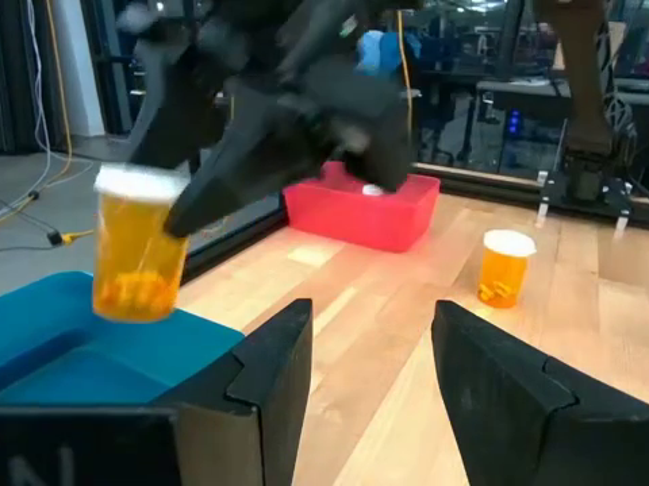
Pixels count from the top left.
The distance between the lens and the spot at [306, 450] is 0.271 metres.
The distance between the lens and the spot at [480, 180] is 0.781 metres.
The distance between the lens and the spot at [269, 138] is 0.200 metres.
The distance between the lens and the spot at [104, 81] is 4.223 metres.
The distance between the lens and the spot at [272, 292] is 0.446 metres.
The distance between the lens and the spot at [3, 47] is 3.515 metres.
